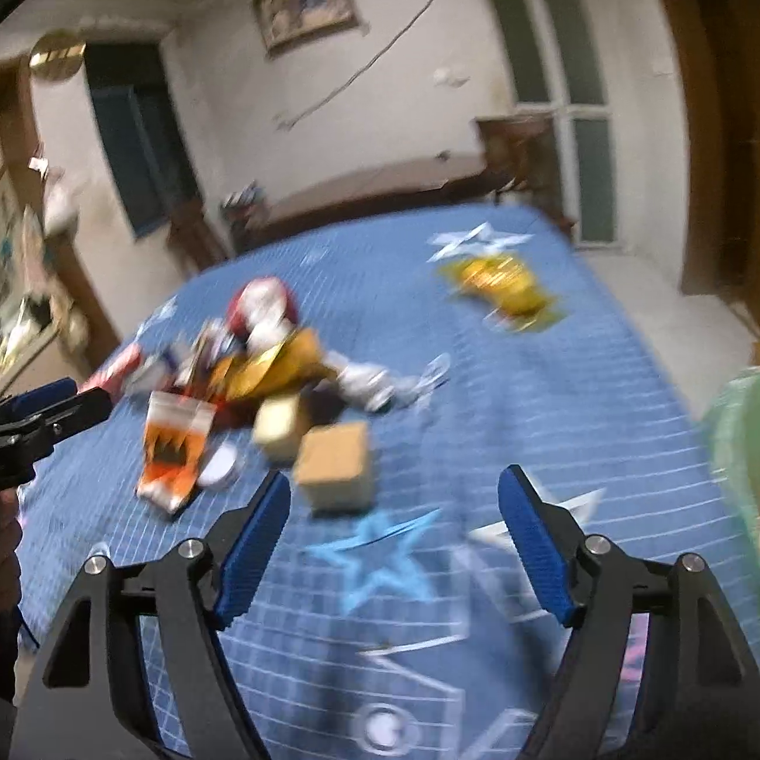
### Tell me if the tan sponge at (332, 470) would slide into a 0.098 metres opening without touching the sides. (Y/N)
Y

### What's the camera's distance to the tan sponge at (332, 470)? [metres] Leave out the unit.
0.187

### distance from the tan sponge at (332, 470) to the yellow wrapper at (504, 280)? [metres] Leave out the unit.
0.222

